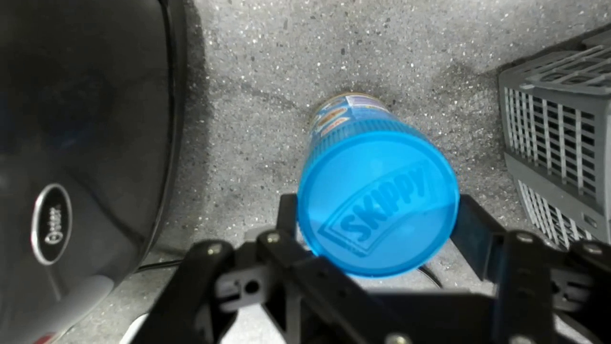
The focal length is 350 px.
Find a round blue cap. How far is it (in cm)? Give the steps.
Location: (378, 196)
Edge pixels: (378, 131), (378, 277)
Size in the image = 277 - 131 = 146 px
Actual size ≈ 7.1 cm
Distance from the camera = focal length · actual size / size in the image = 350 · 7.1 / 146 = 17.0 cm
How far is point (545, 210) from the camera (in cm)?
26.7
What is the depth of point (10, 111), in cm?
13.2
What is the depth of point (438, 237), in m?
0.16
